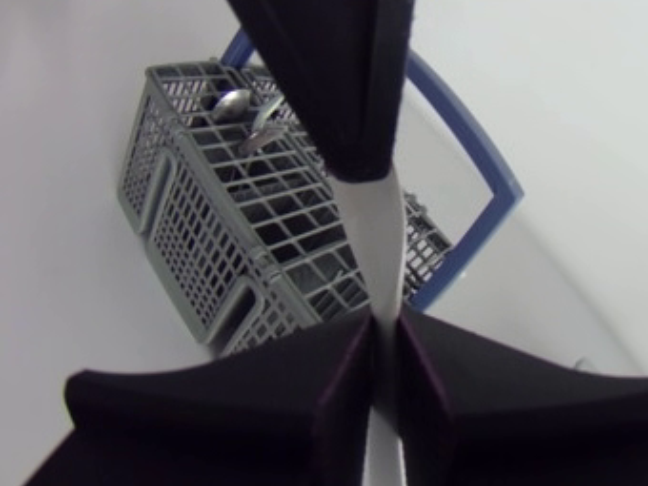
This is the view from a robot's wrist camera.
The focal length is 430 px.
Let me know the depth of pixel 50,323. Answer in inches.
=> Pixel 50,323 lies at roughly 9.5 in from the camera.
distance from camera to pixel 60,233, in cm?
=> From where the picture was taken, pixel 60,233 is about 28.1 cm away.
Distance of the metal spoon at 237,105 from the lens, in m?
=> The range from the camera to the metal spoon at 237,105 is 0.263 m.
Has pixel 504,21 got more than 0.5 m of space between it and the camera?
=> Yes.
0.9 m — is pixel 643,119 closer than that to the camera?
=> Yes.
